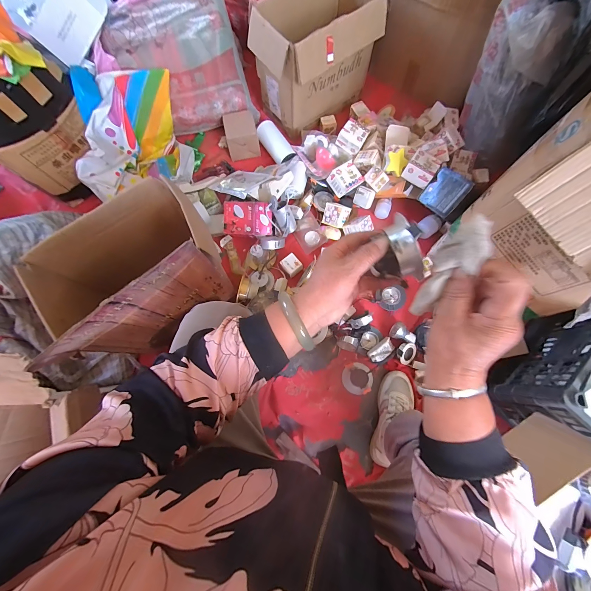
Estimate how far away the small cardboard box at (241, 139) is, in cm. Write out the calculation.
Edges: (236, 112), (246, 159)
Real span ≈ 17.6 cm
Span in the image = sqrt((246 - 236)^2 + (159 - 112)^2) = 48 px
Focal length ≈ 270 px
Depth = focal length * real span / span in the image = 270 * 17.6 / 48 = 99.0 cm
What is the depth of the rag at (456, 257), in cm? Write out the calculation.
Edges: (489, 220), (415, 315)
Real span ≈ 11.3 cm
Span in the image = sqrt((489 - 415)^2 + (315 - 220)^2) = 120 px
Depth = focal length * real span / span in the image = 270 * 11.3 / 120 = 25.4 cm
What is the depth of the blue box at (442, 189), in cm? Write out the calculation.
Edges: (461, 174), (431, 211)
Real span ≈ 14.0 cm
Span in the image = sqrt((461 - 431)^2 + (211 - 174)^2) = 48 px
Depth = focal length * real span / span in the image = 270 * 14.0 / 48 = 78.8 cm
